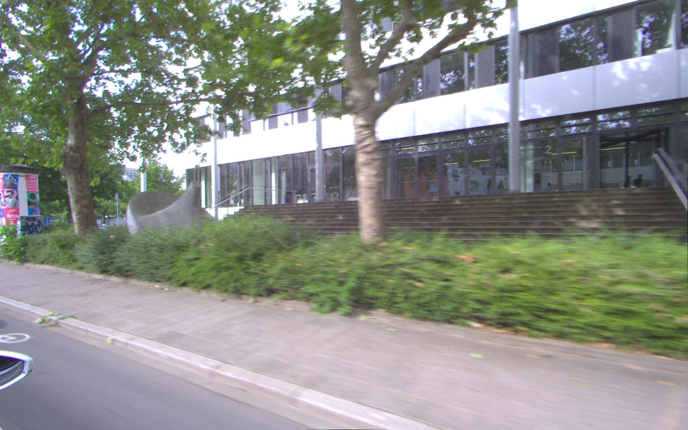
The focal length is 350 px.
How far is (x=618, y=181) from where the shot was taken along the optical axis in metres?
41.4

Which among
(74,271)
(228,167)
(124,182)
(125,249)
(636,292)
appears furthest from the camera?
(124,182)

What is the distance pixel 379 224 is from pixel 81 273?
28.1ft

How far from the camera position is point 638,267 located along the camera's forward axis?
12.4 feet

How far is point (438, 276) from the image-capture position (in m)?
4.69

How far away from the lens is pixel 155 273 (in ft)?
24.7

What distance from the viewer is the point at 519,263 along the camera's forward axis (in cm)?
439

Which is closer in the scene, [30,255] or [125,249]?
[125,249]

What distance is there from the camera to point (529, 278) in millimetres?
4130

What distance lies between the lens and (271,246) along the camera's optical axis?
673 cm

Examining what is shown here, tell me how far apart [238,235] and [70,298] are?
10.9 ft

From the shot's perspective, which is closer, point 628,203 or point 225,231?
point 225,231

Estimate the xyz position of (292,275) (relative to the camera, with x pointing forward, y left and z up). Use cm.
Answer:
(555, 82, -82)

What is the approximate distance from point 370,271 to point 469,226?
6.75m

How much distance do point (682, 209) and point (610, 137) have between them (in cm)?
750

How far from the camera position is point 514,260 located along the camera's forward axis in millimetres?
4401

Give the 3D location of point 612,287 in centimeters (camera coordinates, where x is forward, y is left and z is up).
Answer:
(385, -294, -69)

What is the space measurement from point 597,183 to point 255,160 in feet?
64.3

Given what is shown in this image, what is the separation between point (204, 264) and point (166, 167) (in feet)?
157

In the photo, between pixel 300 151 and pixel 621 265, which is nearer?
pixel 621 265

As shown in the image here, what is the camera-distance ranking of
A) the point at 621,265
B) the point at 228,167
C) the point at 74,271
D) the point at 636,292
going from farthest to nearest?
the point at 228,167 → the point at 74,271 → the point at 621,265 → the point at 636,292

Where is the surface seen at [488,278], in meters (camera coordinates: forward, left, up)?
(4.25, -1.74, -0.66)

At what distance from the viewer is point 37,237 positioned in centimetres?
1219
